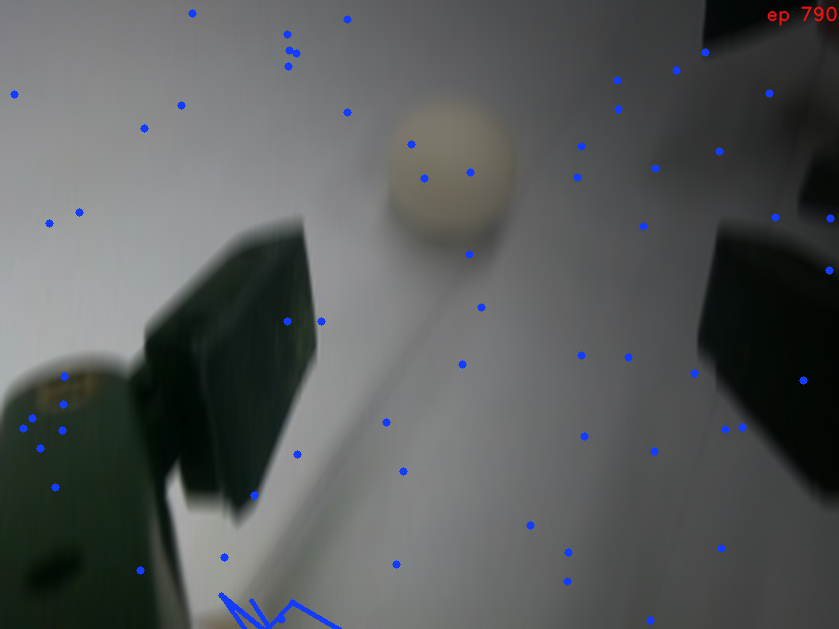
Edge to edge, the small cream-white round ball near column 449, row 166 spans 3.9 cm.
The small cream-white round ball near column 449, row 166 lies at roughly 16.1 cm from the camera.
